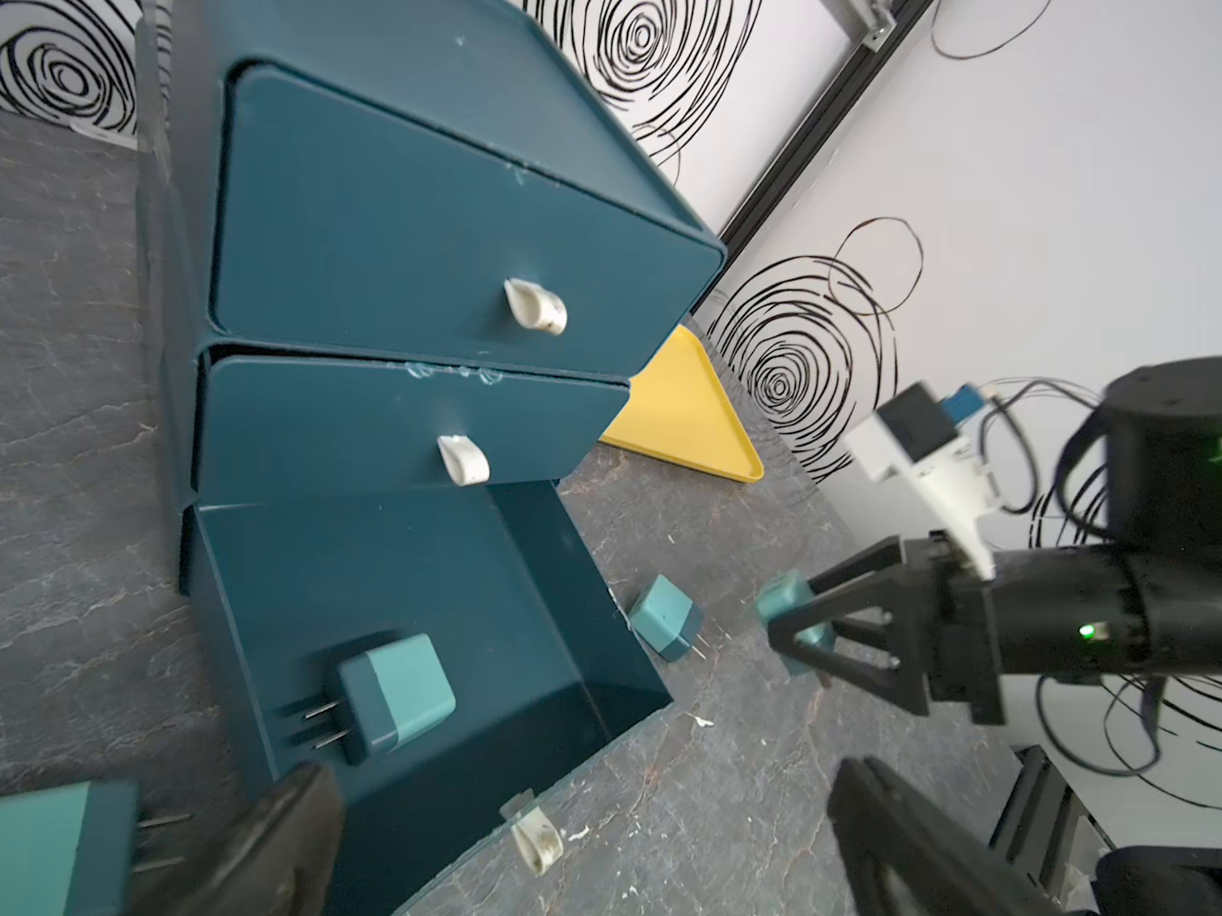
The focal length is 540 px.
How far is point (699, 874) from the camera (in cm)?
30.4
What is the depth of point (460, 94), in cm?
17.3
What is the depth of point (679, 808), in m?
0.32
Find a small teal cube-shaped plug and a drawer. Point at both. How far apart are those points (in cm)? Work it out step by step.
Small teal cube-shaped plug: at (666, 618), depth ≈ 37.6 cm
Drawer: at (311, 425), depth ≈ 19.2 cm
Difference in the image plane ≈ 19.0 cm
Depth difference = 37.6 - 19.2 = 18.4 cm
Distance = sqrt(difference in the image plane^2 + depth difference^2) = sqrt(19.0^2 + 18.4^2) = 26.4 cm
